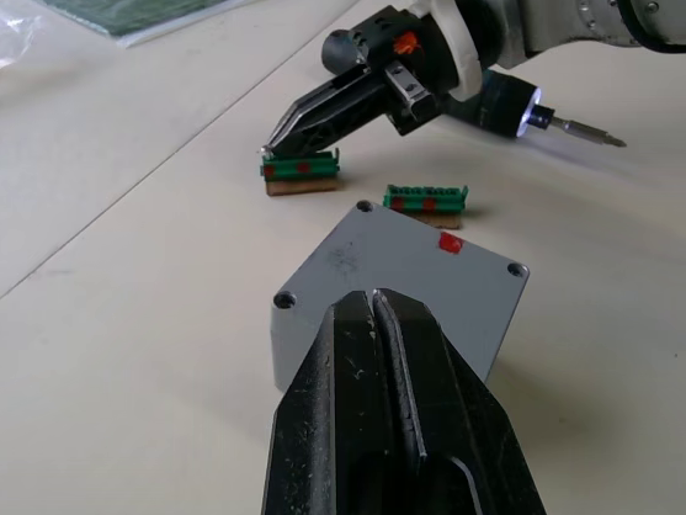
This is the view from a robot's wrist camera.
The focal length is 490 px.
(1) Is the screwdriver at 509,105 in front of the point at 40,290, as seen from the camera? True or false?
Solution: False.
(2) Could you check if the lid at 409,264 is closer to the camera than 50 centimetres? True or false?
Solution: True.
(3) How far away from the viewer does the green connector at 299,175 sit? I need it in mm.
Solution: 293 millimetres.
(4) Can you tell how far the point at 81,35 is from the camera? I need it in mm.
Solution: 407 millimetres.
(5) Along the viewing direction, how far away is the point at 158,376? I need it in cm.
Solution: 20.6 centimetres.
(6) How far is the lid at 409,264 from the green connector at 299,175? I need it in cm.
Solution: 12.5 centimetres.
